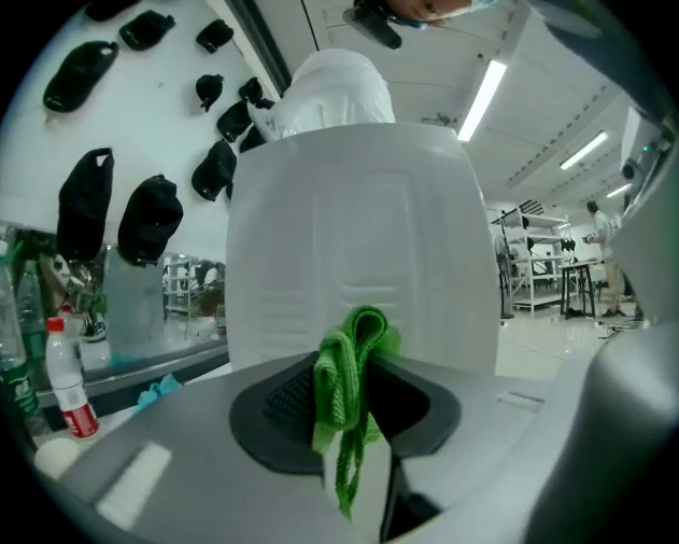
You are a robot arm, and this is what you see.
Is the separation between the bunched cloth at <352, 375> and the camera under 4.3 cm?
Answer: no
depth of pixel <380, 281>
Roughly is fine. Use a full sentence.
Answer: The camera depth at pixel <380, 281> is 13 cm.
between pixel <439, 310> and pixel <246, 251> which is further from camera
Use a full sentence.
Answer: Of pixel <439, 310> and pixel <246, 251>, the more remote from the camera is pixel <246, 251>.
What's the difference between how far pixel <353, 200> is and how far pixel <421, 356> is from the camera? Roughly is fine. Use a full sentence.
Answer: Depth-wise, pixel <353, 200> exceeds pixel <421, 356> by 2 cm.
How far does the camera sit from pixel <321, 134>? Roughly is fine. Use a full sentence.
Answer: Along the camera's viewing axis, pixel <321, 134> is 15 cm out.
